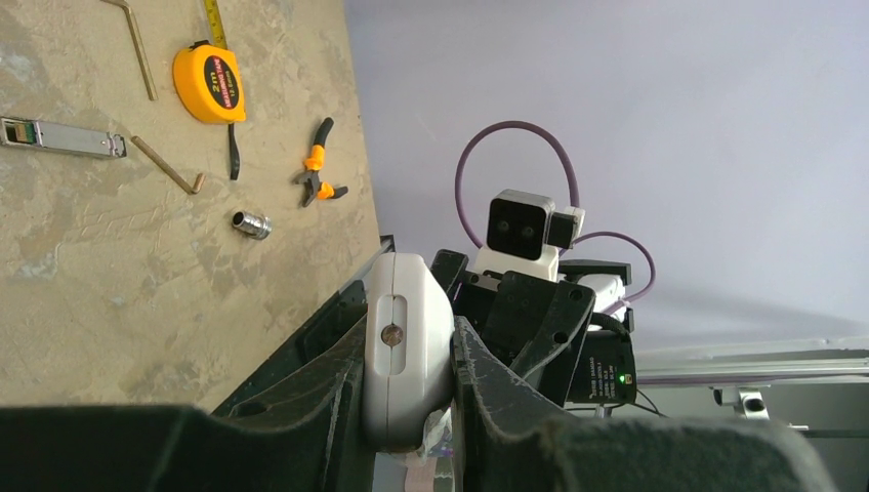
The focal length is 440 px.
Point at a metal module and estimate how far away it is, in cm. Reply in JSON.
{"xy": [61, 137], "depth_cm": 22.6}
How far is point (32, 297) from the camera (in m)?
0.21
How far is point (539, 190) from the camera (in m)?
0.78
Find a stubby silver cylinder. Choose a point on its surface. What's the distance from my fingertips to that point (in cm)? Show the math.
Where the fingertips would meet: at (417, 322), depth ~ 14.8 cm
Stubby silver cylinder: at (251, 222), depth ~ 37.5 cm
Ahead = object depth - fingertip depth = 37.5 - 14.8 = 22.7 cm
Right of the fingertips ~ -15.4 cm
Down from the fingertips ~ -4.7 cm
Straight-line distance = sqrt(ahead**2 + right**2 + down**2) = sqrt(22.7**2 + (-15.4)**2 + (-4.7)**2) = 27.8 cm
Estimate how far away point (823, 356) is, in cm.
80.0
